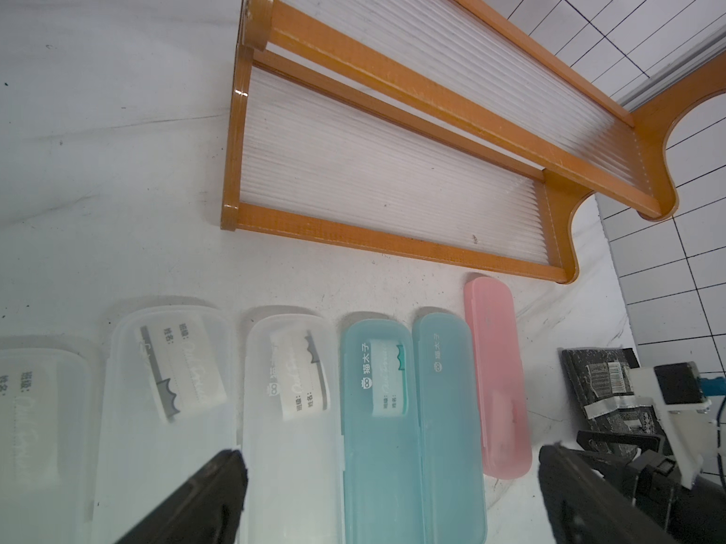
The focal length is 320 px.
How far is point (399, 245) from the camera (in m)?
0.34
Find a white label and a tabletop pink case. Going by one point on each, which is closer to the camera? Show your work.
White label: at (188, 387), depth ≈ 23.0 cm
Tabletop pink case: at (487, 295), depth ≈ 42.0 cm
Comparison: 23.0 < 42.0
Closer: white label
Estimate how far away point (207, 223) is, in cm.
26.5
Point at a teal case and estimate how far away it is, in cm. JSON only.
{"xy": [382, 437], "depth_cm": 28.7}
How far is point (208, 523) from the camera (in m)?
0.07
